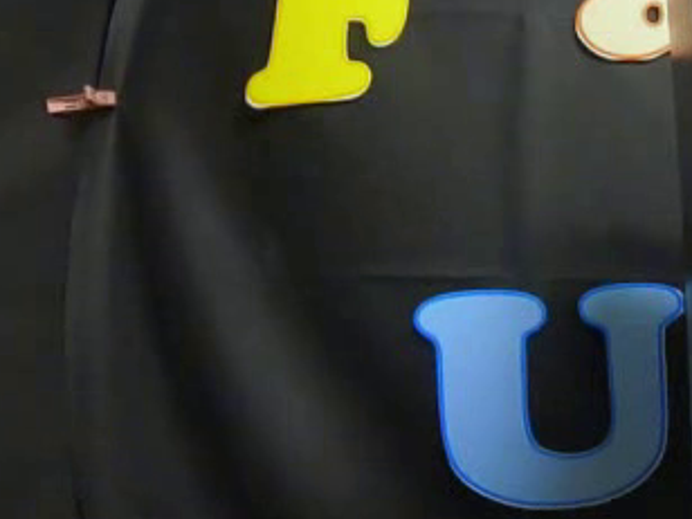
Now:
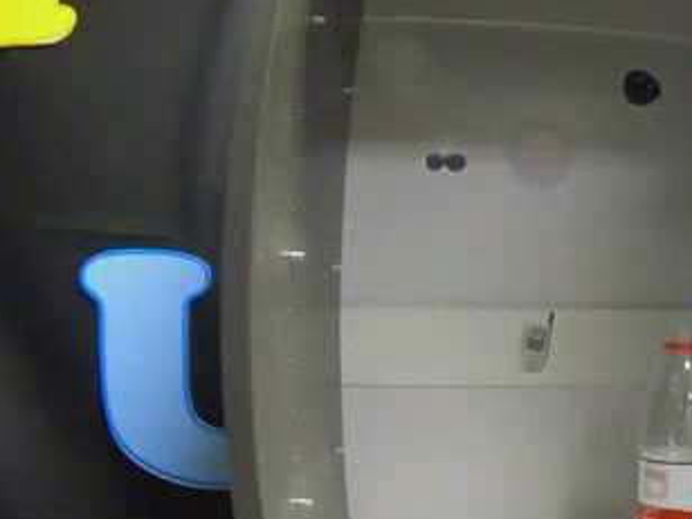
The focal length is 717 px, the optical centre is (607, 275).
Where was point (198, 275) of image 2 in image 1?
[535, 311]
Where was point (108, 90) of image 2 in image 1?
[417, 141]
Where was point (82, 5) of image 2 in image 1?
[374, 60]
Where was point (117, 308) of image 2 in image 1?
[453, 348]
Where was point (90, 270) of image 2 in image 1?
[425, 314]
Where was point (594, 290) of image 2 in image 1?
out of view
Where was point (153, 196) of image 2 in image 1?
[483, 239]
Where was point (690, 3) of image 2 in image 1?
out of view
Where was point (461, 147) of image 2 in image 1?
out of view
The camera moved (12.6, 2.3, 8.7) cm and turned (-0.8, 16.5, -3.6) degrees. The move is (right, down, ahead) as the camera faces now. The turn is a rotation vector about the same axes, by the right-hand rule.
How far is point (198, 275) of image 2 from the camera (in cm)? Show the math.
In image 1: (535, 311)
Lens distortion: too large to triangulate
Depth ≈ 67.7 cm
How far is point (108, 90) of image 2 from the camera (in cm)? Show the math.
In image 1: (417, 141)
Lens distortion: too large to triangulate
Depth ≈ 65.8 cm
